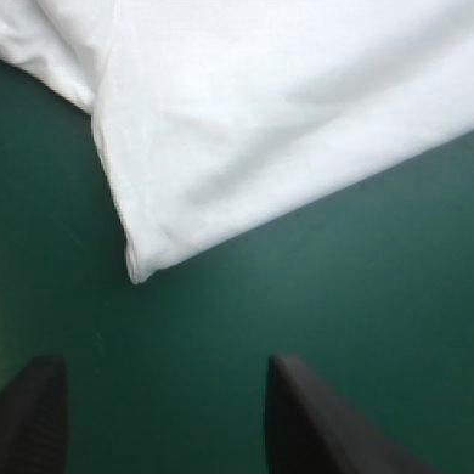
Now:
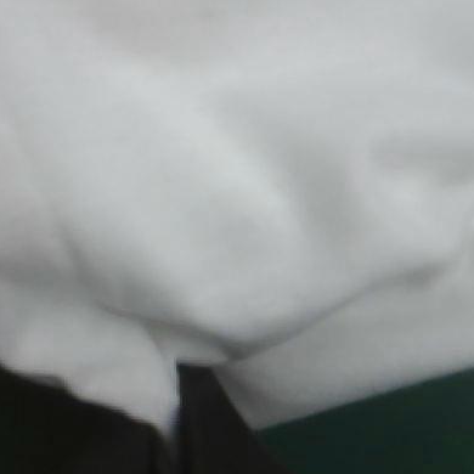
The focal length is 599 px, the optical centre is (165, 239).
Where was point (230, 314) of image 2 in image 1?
[243, 129]
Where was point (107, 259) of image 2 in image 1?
[190, 96]
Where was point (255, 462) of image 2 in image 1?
on the gripper
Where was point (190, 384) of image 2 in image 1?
on the gripper
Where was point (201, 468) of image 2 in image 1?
on the gripper
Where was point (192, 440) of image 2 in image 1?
on the gripper
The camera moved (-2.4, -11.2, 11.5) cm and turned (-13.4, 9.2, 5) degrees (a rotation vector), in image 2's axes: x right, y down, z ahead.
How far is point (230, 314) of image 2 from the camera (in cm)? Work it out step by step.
Match in image 1: (243, 129)
Lens distortion: small
With the camera's turn undone = (243, 129) rotated by (13.4, -9.2, -5) degrees = (131, -27)
Disparity in y = -27 − 314 = -341 px
Pixels from centre = -27 − 239 = -266 px
Depth = (focal length × move down − pixels from centre × move ahead) / disparity = (599 × (-11.2) − (-266) × 11.5) / (-341) = (-6708.8 − (-3059)) / (-341) = -3649.8 / (-341) = 10.7 cm
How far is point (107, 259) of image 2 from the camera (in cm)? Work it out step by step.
Match in image 1: (190, 96)
Lens distortion: small
With the camera's turn undone = (190, 96) rotated by (13.4, -9.2, -5) degrees = (71, -63)
Disparity in y = -63 − 259 = -322 px
Pixels from centre = -63 − 239 = -302 px
Depth = (focal length × move down − pixels from centre × move ahead) / disparity = (599 × (-11.2) − (-302) × 11.5) / (-322) = (-6708.8 − (-3473)) / (-322) = -3235.8 / (-322) = 10.0 cm
